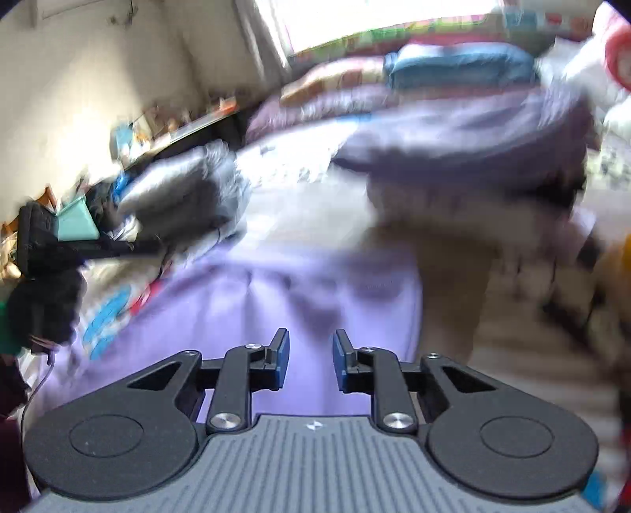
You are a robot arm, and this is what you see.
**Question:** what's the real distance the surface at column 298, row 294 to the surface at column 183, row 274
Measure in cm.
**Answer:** 16.3 centimetres

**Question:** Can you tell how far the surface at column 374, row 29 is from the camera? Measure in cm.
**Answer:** 106.8 centimetres

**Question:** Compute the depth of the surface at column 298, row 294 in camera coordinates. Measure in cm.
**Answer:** 25.0 centimetres

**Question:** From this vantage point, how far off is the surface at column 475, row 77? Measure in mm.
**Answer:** 715 millimetres

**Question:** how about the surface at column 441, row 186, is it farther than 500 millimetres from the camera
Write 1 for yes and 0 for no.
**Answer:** 0

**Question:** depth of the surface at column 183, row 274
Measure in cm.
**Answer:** 32.8 centimetres

